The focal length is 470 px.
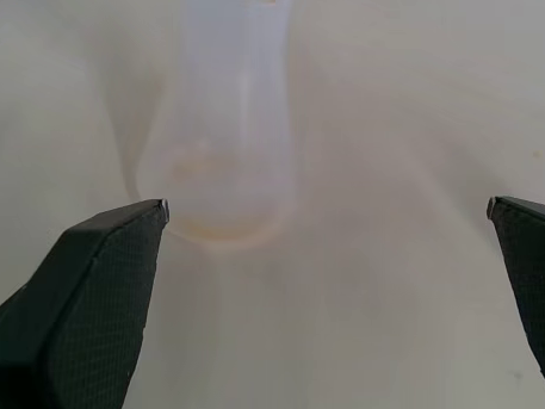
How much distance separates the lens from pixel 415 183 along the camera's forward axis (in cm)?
25.8

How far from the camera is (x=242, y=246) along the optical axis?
211 mm

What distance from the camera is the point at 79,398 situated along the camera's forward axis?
2.54 inches

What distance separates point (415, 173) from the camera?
0.26 m

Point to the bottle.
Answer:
[228,117]

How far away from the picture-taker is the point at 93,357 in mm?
68

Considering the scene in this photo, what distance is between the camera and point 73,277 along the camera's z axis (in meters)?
0.07

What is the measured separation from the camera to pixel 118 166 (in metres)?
0.22

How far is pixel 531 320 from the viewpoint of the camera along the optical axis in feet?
0.27
